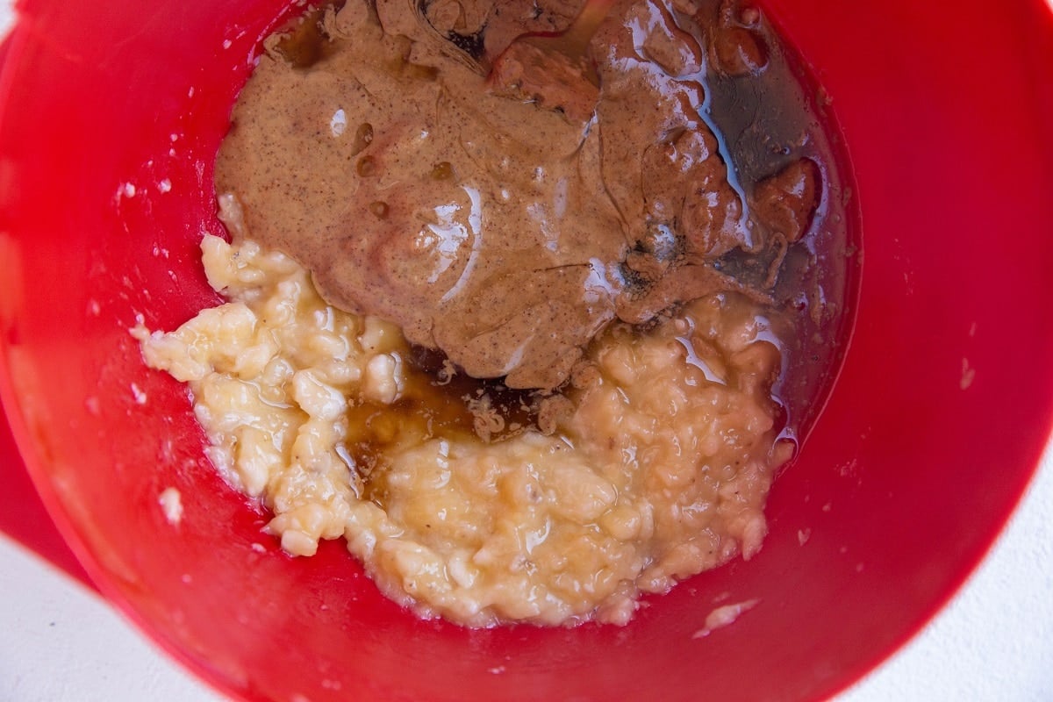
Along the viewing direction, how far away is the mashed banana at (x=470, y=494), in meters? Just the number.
0.24

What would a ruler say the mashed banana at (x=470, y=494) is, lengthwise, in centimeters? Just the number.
12

